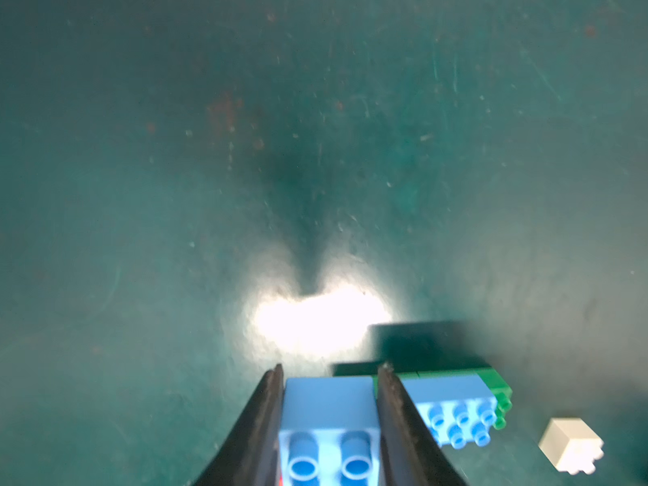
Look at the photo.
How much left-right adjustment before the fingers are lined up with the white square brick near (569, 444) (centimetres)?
19.6 to the right
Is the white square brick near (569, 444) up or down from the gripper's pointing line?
down
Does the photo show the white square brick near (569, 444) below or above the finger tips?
below
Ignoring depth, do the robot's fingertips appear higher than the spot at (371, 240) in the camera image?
no
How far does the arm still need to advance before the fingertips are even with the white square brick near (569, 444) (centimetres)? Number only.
6.5
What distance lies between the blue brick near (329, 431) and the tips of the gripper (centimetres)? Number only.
1.4
